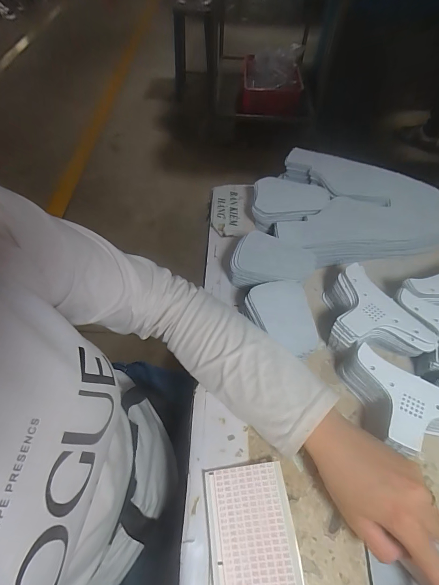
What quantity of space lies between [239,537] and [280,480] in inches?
2.35

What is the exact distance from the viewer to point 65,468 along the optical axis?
0.209 m

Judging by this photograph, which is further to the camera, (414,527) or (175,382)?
(175,382)

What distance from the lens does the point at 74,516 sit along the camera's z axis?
21.2cm

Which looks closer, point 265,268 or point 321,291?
point 265,268

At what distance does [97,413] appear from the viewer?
236mm

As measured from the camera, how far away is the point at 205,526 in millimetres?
292

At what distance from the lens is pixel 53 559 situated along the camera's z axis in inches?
7.68

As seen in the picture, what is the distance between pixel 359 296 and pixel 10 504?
14.18 inches

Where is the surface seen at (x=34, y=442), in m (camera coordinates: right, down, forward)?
(-0.114, 0.092, 0.194)

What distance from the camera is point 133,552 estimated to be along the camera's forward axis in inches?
13.81

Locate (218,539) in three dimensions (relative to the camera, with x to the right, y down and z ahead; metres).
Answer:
(-0.001, 0.222, 0.285)

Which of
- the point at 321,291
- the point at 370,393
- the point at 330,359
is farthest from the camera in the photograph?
the point at 321,291

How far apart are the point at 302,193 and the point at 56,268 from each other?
372 mm

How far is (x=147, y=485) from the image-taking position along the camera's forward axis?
1.199 feet

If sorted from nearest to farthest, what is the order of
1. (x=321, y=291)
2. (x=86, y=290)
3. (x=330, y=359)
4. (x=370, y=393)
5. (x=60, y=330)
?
(x=60, y=330), (x=86, y=290), (x=370, y=393), (x=330, y=359), (x=321, y=291)

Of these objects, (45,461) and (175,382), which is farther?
(175,382)

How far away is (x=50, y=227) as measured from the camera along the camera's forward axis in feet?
0.818

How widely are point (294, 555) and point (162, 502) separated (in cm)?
18.7

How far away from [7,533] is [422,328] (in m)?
0.392

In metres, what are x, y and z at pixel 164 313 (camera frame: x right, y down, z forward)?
(-0.062, 0.024, 0.354)

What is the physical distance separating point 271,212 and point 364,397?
0.273 m

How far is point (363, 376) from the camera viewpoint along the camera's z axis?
32.9cm
